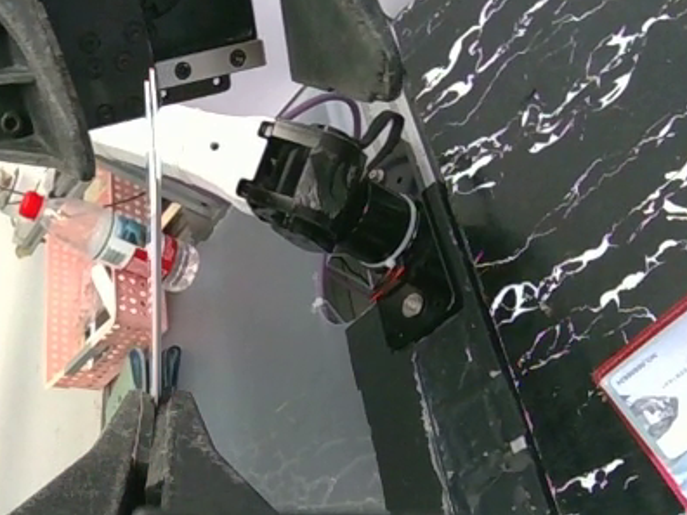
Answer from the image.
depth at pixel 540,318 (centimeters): 51.1
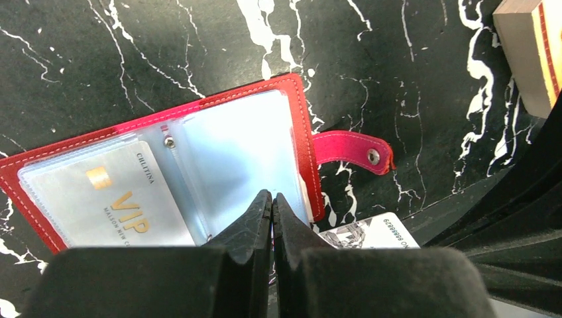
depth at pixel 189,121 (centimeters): 14.8
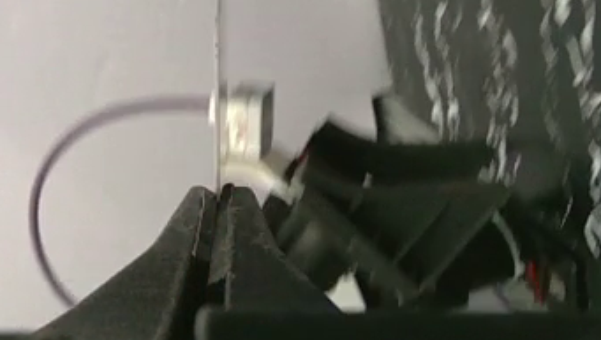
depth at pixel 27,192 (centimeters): 86.0
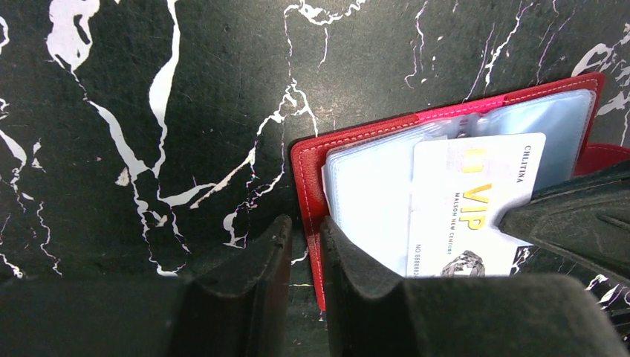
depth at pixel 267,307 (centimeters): 7.8
